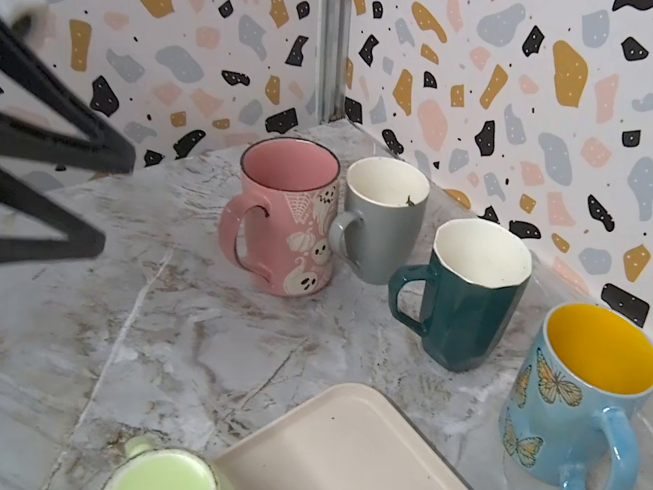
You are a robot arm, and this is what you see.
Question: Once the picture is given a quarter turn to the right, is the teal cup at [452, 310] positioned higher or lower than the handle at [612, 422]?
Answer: Higher

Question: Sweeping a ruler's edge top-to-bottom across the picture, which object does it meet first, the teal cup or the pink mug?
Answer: The pink mug

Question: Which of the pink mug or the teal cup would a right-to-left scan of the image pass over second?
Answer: The pink mug

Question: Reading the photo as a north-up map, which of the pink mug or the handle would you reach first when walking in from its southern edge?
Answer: The handle

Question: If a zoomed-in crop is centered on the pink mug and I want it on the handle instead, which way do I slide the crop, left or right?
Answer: Right

